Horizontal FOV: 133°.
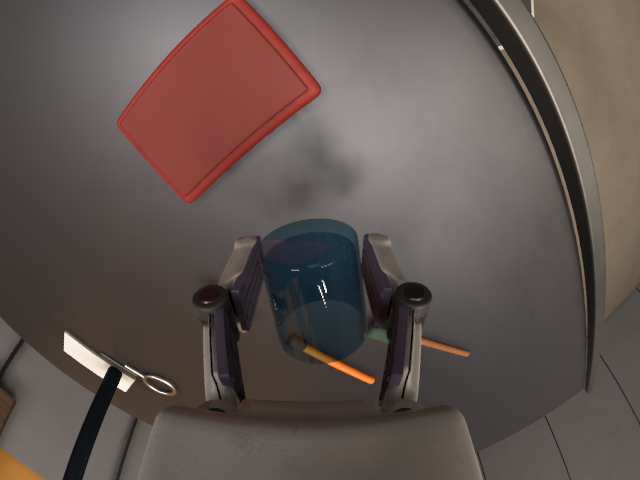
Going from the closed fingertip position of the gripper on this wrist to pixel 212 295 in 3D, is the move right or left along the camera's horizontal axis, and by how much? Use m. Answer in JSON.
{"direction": "left", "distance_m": 0.037}

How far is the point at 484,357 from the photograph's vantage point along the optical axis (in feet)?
1.173

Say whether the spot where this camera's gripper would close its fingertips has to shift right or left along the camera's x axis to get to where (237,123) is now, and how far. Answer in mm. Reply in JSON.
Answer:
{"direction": "left", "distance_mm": 52}

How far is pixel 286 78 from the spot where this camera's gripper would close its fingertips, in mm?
121

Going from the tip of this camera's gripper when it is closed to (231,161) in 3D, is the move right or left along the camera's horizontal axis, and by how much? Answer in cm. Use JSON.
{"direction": "left", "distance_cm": 6.1}

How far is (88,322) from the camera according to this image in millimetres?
309

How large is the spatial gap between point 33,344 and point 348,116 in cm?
84.1

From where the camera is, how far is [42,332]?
344mm

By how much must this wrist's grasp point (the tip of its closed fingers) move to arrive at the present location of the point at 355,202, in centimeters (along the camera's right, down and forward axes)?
(3.3, -4.4, 8.6)

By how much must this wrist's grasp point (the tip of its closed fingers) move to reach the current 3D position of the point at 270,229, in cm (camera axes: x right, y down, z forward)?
(-3.9, -2.3, 9.7)

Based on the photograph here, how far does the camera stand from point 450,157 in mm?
201

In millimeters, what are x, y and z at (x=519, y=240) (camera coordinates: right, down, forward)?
(216, 1, 244)

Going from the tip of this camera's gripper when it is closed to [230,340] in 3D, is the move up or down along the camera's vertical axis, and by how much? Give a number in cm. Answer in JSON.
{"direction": "down", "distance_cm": 2.2}

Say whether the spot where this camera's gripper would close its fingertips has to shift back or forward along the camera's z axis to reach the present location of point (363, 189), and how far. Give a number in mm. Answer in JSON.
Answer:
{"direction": "forward", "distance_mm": 80}

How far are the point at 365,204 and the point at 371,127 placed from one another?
0.063 metres

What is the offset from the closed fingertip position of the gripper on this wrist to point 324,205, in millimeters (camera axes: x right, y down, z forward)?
(7, -42, 86)

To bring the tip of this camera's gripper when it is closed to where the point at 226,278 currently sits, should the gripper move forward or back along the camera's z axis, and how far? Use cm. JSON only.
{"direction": "back", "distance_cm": 2.6}

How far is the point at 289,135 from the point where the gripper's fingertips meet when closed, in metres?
0.109

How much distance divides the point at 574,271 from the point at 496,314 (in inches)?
5.74

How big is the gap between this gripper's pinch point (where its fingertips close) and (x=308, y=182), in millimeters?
96
